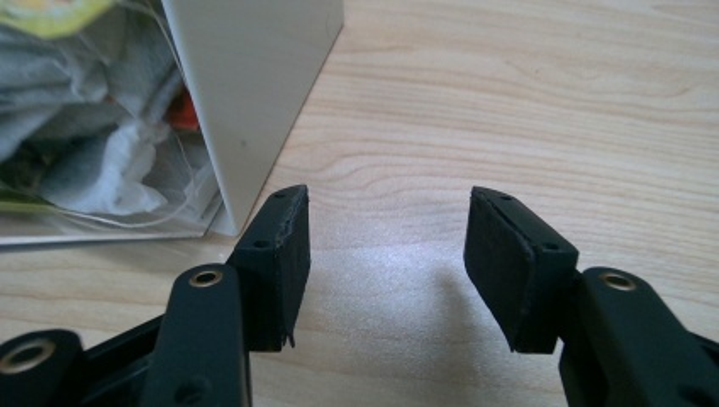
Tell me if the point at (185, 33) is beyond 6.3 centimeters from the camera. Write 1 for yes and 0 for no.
1
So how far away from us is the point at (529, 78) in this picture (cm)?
16.2 centimeters
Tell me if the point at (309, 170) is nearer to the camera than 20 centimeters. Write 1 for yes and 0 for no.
1
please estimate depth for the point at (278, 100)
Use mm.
131 millimeters
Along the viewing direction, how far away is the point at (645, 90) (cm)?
15.7 centimeters
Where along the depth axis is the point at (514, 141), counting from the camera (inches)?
5.7 inches
